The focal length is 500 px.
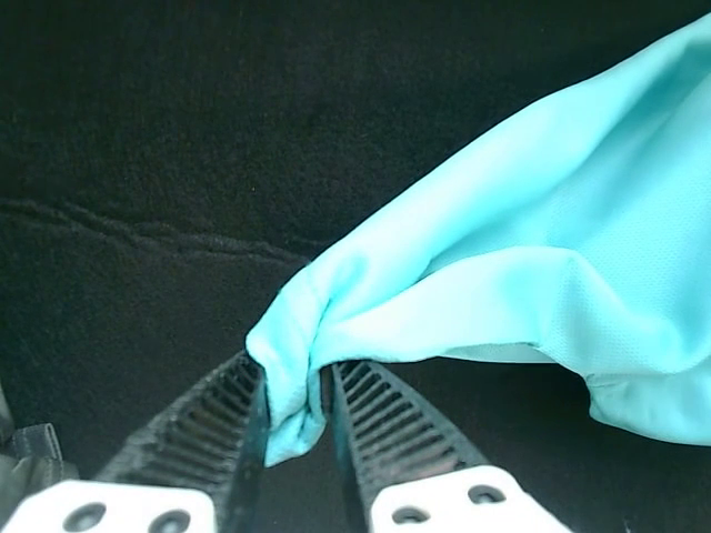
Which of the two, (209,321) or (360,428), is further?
(209,321)

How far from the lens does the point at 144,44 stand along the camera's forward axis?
26.3cm

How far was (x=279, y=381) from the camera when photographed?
0.388ft

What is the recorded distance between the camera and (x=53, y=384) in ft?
0.820

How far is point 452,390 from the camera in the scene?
0.779 ft

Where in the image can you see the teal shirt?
(522, 278)

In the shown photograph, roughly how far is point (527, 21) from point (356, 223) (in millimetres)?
128

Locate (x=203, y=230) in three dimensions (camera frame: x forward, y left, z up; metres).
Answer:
(0.252, 0.070, 0.015)

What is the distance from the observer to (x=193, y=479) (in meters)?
0.083

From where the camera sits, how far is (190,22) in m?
0.262

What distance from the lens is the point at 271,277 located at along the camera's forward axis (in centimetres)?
24.8

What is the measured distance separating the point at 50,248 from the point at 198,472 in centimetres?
21.7

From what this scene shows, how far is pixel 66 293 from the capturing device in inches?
10.00

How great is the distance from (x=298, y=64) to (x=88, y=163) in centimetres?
11.8

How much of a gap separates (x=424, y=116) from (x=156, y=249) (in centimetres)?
14.9

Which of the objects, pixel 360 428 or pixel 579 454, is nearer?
pixel 360 428

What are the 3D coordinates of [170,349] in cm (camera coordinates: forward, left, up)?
(24.7, 8.5, -4.4)
